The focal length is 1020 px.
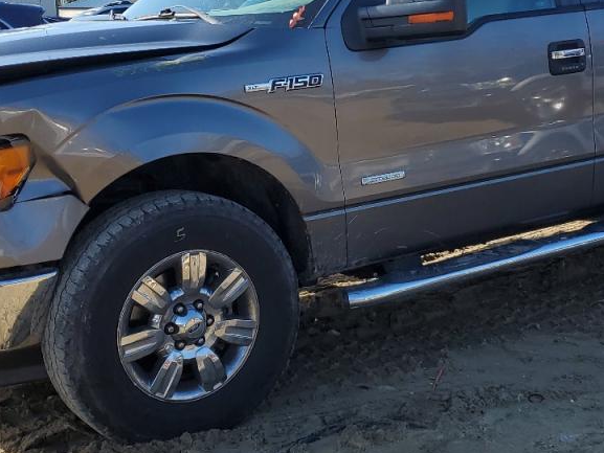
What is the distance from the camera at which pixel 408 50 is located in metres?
4.25

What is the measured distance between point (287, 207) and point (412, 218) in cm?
58

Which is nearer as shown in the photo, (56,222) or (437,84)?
(56,222)

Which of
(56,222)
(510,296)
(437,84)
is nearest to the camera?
(56,222)

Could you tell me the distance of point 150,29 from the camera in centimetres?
408

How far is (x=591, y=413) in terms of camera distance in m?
4.00

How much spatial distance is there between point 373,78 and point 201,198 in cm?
90

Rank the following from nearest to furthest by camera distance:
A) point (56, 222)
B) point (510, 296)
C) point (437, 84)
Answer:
point (56, 222)
point (437, 84)
point (510, 296)

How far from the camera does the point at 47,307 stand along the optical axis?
3.60 metres

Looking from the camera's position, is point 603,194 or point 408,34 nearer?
point 408,34

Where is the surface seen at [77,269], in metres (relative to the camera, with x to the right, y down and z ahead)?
(-0.77, 0.15, 3.58)

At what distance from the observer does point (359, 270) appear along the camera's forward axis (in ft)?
15.1

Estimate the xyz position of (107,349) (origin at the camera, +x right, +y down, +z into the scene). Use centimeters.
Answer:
(-68, 43, 363)

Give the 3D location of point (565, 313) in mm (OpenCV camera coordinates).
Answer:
(1362, 448, 5201)

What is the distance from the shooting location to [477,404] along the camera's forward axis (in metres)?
4.12

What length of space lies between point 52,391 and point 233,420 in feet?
3.20

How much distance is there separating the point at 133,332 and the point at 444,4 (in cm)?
172

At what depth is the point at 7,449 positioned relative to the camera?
3.96m

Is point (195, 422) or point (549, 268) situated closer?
point (195, 422)

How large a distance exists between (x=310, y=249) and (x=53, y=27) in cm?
144

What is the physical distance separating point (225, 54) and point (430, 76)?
92 centimetres

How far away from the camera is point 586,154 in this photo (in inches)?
191

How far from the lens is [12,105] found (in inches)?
138
